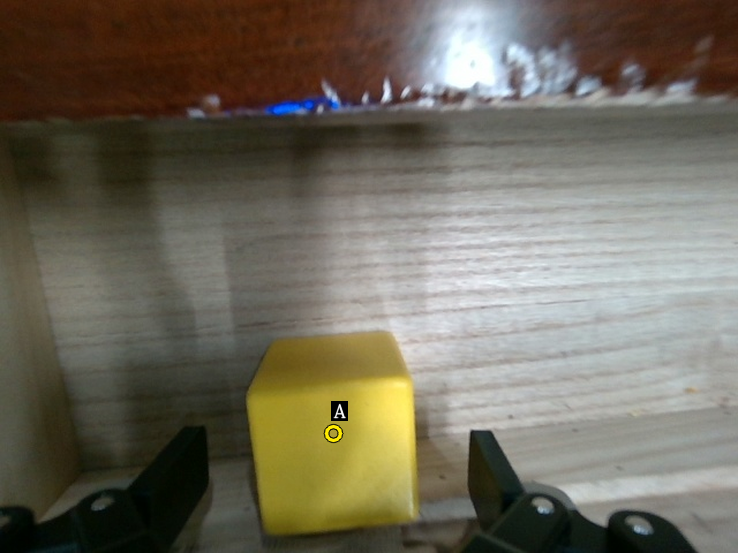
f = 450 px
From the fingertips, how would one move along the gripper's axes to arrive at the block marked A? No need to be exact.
0 cm left; 2 cm up; 3 cm back.
